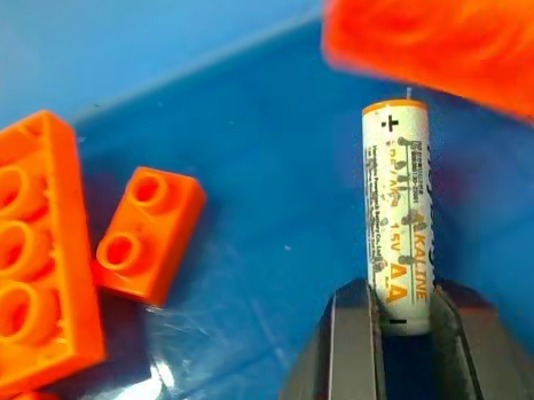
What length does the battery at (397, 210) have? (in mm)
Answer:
About 52 mm
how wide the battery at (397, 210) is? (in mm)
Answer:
About 14 mm
